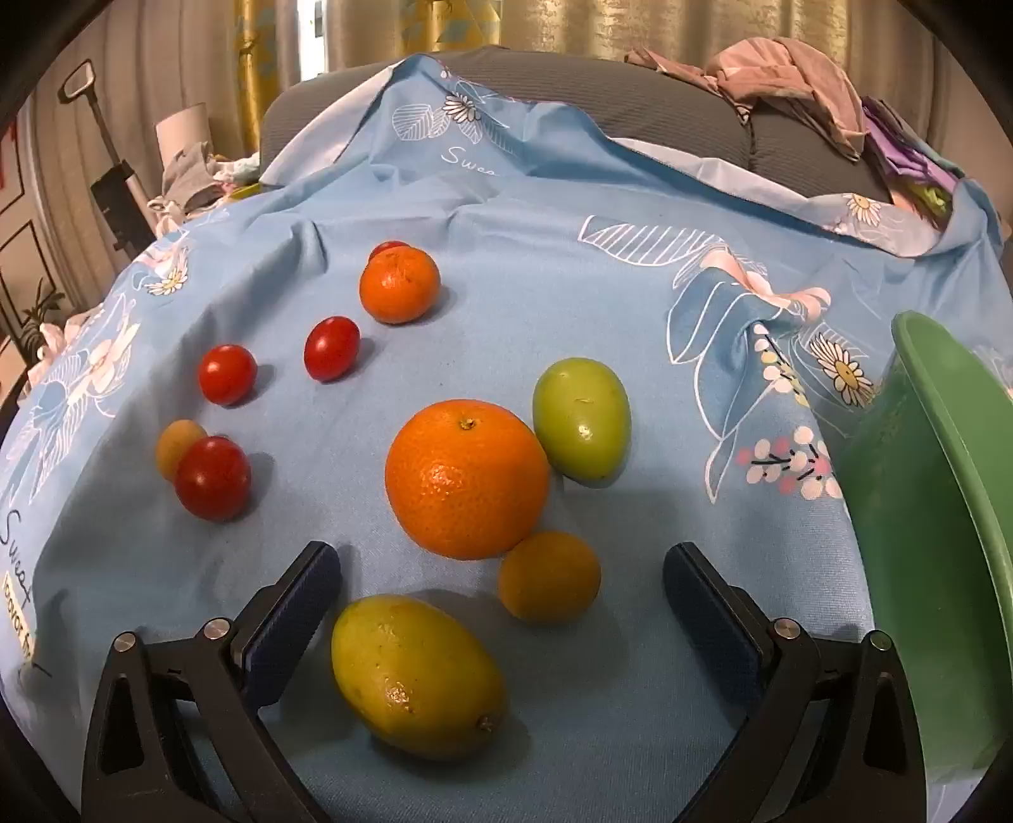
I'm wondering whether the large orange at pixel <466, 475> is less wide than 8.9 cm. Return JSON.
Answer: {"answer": true}
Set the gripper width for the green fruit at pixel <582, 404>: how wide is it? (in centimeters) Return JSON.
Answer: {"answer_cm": 3.2}
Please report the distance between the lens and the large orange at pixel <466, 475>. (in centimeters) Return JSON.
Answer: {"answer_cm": 9.3}
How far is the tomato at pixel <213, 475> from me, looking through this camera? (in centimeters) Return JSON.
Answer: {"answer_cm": 10.5}
